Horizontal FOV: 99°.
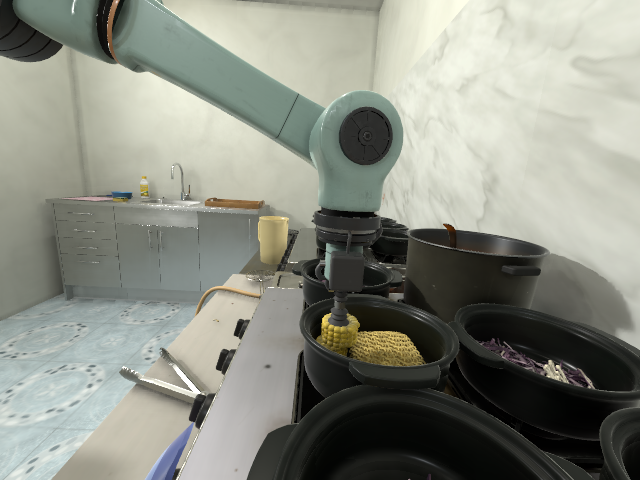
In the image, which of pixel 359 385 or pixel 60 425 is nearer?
pixel 359 385

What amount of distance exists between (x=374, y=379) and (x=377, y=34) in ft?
10.10

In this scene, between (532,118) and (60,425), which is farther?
(60,425)

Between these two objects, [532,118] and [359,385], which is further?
[532,118]

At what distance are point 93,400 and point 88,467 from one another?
1448mm

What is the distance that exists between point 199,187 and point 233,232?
824 millimetres

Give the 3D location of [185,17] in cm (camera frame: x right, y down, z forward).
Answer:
(-121.2, -200.5, 246.7)

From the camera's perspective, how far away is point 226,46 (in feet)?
8.27

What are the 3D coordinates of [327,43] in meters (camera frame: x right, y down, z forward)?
(0.069, -1.815, 2.528)

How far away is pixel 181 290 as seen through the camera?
8.179 feet

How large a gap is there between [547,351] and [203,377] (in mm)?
588

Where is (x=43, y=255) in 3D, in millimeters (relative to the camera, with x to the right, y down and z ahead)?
(-2388, 134, 2363)

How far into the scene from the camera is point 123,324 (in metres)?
2.11

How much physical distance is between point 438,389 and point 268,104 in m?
0.35

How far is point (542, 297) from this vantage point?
57.5 centimetres

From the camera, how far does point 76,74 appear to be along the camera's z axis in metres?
2.55

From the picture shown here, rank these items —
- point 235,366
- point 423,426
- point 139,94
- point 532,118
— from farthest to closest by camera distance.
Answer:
point 139,94
point 532,118
point 235,366
point 423,426

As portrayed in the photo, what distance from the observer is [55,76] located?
2.38 meters

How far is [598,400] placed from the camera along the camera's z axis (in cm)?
25.7

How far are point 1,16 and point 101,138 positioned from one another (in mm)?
3167

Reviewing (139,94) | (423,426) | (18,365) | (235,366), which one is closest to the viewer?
(423,426)

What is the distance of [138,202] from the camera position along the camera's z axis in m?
2.31

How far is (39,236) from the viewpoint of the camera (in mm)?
2320
